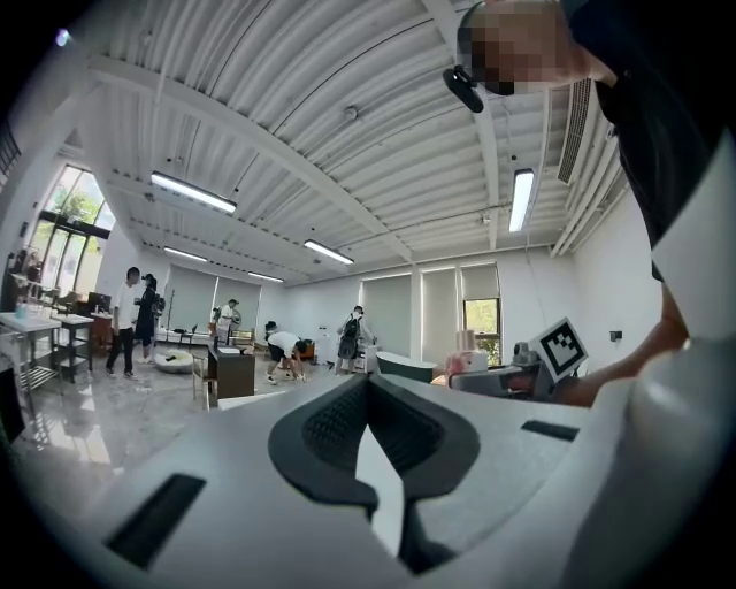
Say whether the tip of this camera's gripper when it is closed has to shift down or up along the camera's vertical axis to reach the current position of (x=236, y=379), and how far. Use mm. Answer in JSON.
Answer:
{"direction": "down", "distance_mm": 978}

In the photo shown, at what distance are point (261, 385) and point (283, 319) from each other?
348.6 cm

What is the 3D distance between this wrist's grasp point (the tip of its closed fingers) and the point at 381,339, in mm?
4312

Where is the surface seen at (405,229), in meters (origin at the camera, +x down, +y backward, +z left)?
(-1.037, -2.735, -0.627)

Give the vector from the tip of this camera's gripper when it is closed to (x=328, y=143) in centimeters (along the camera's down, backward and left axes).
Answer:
(-148.8, -123.0, 38.5)

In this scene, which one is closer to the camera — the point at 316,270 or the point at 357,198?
the point at 357,198

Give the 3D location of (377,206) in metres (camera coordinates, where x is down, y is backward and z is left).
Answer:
(-1.233, -2.336, -0.148)

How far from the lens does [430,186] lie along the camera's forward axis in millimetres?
1877

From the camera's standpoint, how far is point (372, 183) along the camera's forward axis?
1896mm

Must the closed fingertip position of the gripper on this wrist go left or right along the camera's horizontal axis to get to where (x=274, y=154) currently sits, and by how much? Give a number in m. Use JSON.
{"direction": "left", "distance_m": 0.869}

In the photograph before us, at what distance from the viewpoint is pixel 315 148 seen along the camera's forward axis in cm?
139.9

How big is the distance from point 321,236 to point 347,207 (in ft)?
4.254

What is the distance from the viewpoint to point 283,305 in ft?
19.528

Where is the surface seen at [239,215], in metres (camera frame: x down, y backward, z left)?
(-1.284, -2.379, 2.146)

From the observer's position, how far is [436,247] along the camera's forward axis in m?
3.489

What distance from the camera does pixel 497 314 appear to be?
299.1cm

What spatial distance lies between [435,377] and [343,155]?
11.198 ft

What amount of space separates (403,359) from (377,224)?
265.0 centimetres

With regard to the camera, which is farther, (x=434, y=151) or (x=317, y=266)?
(x=317, y=266)

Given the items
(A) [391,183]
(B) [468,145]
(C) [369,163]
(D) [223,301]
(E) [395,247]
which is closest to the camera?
(B) [468,145]

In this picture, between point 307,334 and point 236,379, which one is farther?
point 307,334

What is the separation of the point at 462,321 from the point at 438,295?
77.6 centimetres

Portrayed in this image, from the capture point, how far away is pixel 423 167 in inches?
62.75

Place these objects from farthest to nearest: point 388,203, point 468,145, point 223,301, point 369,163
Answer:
point 223,301, point 388,203, point 369,163, point 468,145

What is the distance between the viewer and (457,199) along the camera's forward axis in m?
2.018

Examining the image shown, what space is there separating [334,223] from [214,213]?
6.777 ft

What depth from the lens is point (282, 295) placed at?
5946 millimetres
